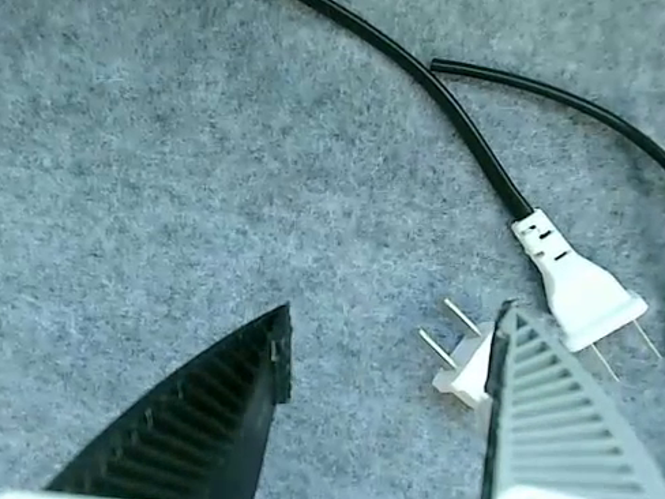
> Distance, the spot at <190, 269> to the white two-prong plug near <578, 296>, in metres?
0.114 metres
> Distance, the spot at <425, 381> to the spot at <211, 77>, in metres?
0.112 metres
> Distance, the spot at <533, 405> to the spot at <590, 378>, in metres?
0.013 metres
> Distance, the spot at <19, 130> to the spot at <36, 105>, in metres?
0.009 metres
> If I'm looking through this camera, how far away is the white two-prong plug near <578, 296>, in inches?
6.8 inches
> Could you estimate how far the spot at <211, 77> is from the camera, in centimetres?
17.7 centimetres
